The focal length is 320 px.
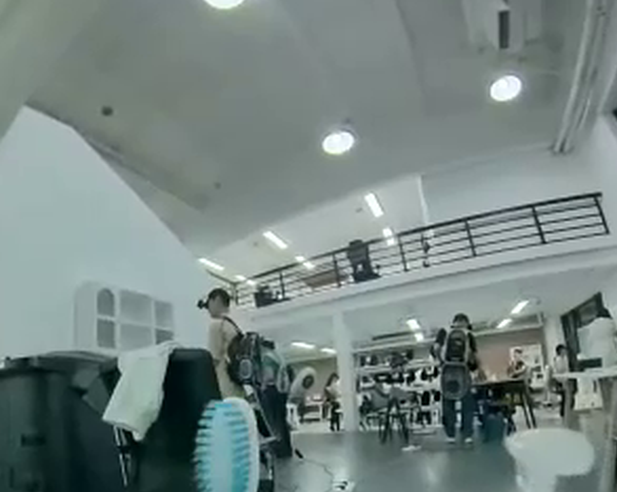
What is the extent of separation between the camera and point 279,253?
24.145ft

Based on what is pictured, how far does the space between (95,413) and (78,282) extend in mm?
1742

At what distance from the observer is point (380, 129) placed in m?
5.972

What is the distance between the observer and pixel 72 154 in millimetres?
2720

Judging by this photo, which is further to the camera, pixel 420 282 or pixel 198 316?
pixel 420 282

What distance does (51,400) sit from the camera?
81.2 cm

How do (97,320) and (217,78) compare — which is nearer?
(97,320)

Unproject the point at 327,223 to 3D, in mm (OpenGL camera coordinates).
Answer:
(397, 466, -7004)

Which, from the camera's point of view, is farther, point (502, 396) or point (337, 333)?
point (337, 333)

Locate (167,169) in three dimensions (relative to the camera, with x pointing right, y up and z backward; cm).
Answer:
(-266.1, 163.9, -610.3)

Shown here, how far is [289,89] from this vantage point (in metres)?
5.336

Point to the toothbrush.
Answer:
(228, 472)

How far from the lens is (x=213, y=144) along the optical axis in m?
5.923

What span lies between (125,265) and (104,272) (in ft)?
0.920

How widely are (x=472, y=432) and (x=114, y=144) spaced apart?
706.8 cm

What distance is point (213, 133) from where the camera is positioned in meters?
5.743

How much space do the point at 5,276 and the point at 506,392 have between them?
212.66 inches

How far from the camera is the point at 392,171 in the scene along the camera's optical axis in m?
6.493
